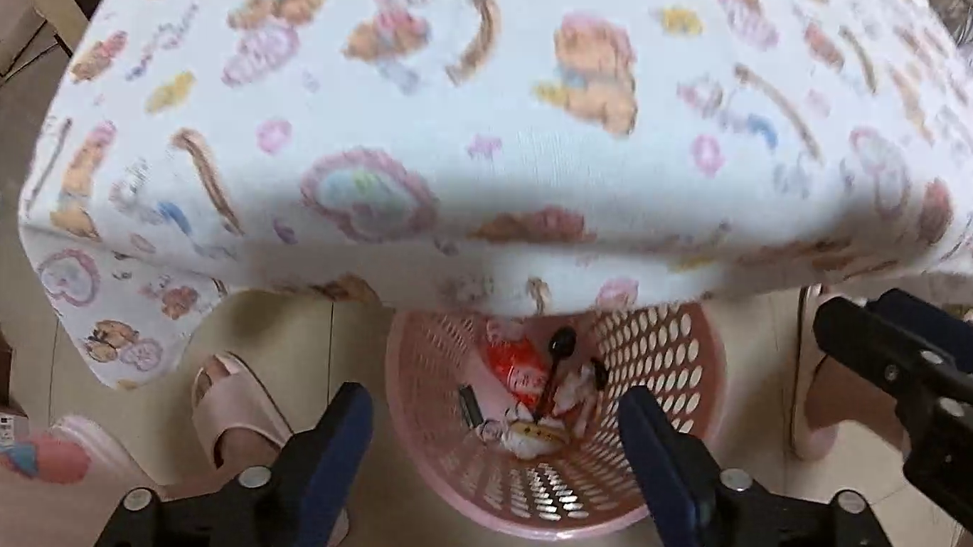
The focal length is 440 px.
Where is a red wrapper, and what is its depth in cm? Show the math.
Position in the image: (515, 361)
Opposite edges: (495, 375), (536, 349)
Size in the image = sqrt((536 - 495)**2 + (375 - 349)**2) = 49 px
Real size ~ 5.5 cm
Distance from the camera = focal length * real size / size in the image = 440 * 5.5 / 49 = 49.4 cm
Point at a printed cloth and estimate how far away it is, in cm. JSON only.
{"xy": [400, 53], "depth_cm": 10.7}
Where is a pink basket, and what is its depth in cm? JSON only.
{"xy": [574, 493], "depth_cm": 32.8}
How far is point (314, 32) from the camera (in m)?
0.111
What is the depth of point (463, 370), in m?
0.482
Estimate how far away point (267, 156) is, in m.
0.096
